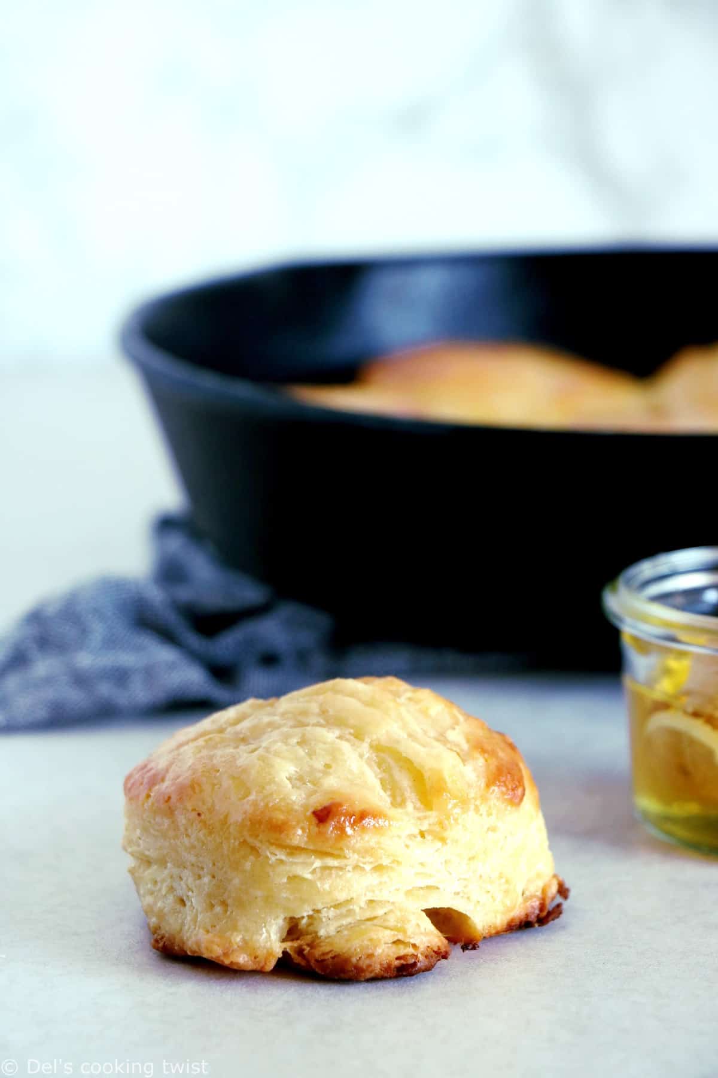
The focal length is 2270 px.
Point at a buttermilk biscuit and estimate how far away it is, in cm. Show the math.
Position in the image: (337, 832)
Endpoints: (127, 835), (544, 829)
Span in pixels = sqrt((544 - 127)^2 + (835 - 829)^2) = 417 px
Physical span: about 6.5 cm
Distance from the camera = focal length * physical span / span in pixels = 2270 * 6.5 / 417 = 35.4 cm
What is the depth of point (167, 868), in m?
0.36
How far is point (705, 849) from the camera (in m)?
0.40
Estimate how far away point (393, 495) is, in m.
0.47
